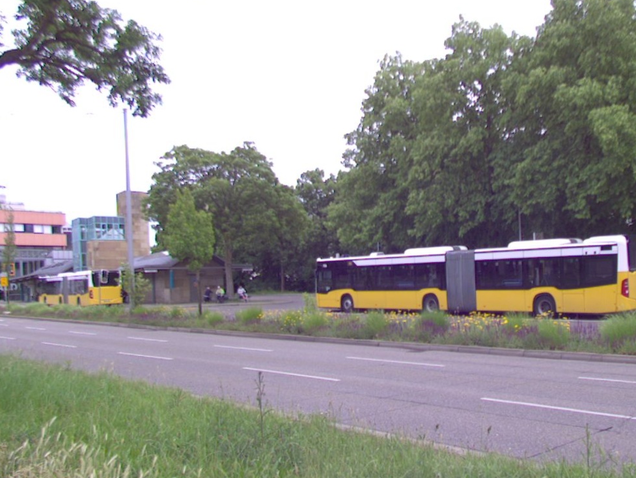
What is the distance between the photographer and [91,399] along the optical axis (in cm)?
807

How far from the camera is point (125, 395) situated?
26.6ft

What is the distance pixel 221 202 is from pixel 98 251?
2279cm

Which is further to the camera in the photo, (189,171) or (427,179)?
(189,171)

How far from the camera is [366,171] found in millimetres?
38685

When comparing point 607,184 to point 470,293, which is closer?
point 607,184

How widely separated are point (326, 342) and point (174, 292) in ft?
117

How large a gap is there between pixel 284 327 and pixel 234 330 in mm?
3135

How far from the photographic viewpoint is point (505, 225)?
1259 inches

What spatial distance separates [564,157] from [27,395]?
24.4 m

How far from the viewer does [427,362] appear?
46.9 ft

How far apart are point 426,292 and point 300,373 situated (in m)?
17.9

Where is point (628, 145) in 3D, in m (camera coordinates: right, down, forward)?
(11.54, -3.38, 23.39)

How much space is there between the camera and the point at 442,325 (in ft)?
60.9

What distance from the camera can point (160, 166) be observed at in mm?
53362

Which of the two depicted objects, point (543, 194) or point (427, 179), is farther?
point (427, 179)

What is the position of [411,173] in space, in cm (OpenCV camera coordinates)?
(474, -317, 3249)

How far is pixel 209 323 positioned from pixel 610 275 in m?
15.7

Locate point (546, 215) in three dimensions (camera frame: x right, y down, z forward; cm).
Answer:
(1119, -115, 3096)

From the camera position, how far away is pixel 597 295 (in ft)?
75.0

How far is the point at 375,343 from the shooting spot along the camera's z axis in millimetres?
18856

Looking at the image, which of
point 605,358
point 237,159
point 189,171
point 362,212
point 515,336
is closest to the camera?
point 605,358

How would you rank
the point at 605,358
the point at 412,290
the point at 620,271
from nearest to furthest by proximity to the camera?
the point at 605,358, the point at 620,271, the point at 412,290
